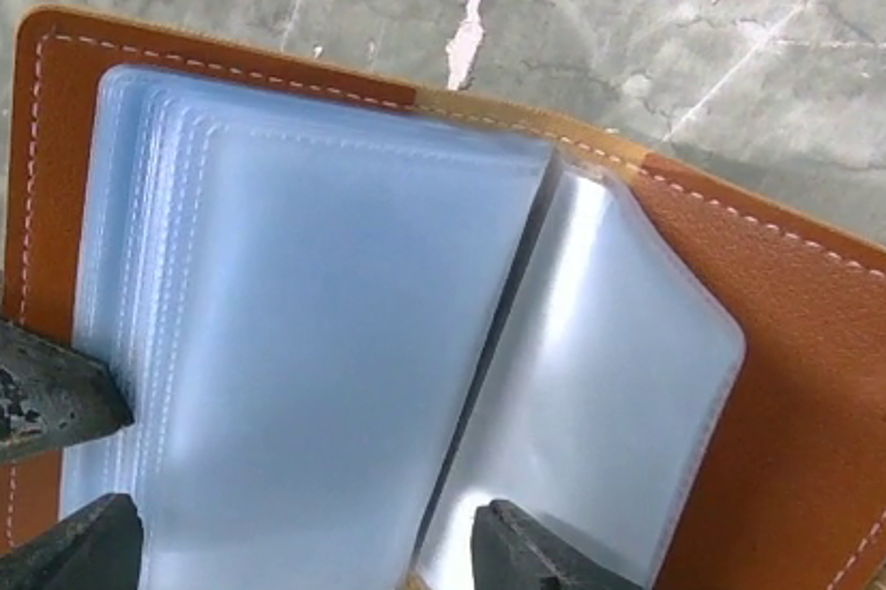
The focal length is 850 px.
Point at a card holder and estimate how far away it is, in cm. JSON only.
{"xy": [290, 292], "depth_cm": 13.0}
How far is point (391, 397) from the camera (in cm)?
14.4
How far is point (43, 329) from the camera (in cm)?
13.8
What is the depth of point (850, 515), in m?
0.12
